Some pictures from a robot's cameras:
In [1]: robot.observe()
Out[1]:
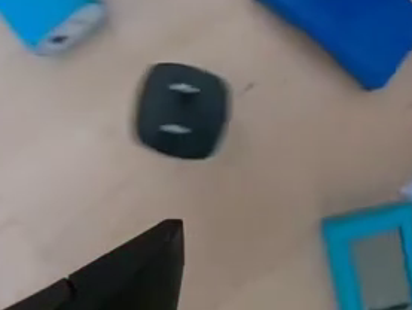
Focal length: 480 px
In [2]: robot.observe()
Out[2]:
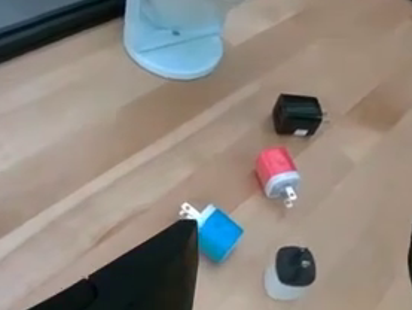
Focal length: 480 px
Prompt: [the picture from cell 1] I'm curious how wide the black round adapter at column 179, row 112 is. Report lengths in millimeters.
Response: 30 millimeters

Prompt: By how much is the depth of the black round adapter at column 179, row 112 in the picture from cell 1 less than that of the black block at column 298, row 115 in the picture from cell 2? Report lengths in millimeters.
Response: 324 millimeters

